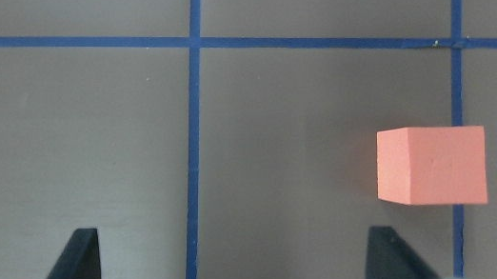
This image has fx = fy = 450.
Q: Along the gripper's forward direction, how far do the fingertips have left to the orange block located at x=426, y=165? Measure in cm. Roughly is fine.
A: 19 cm.
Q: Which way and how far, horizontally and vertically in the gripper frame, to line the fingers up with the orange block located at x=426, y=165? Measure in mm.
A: Right by 158 mm, down by 25 mm.
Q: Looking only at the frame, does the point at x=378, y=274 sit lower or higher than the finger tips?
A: Lower.
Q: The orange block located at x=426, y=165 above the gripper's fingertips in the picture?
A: Yes.
